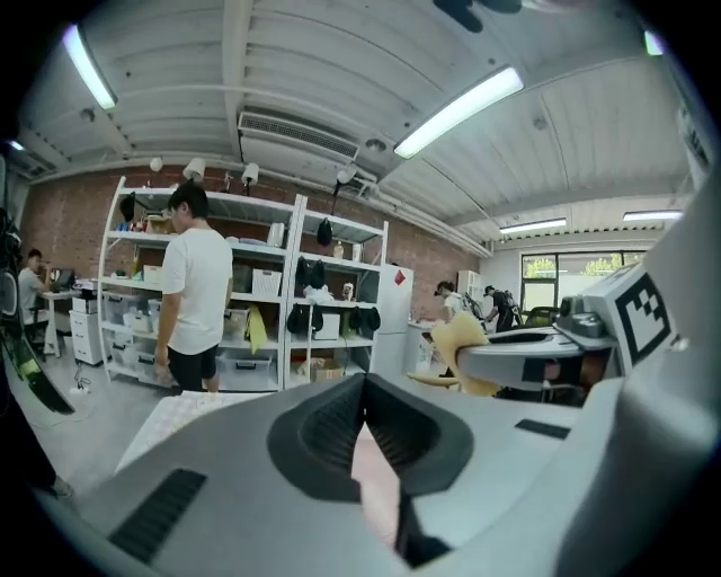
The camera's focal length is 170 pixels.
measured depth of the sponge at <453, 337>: 0.14 m
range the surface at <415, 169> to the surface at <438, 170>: 0.32 m
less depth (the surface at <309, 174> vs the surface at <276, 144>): the surface at <276, 144>
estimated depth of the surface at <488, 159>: 1.42 m
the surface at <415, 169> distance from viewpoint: 1.95 m
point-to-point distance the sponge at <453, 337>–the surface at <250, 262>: 2.17 m
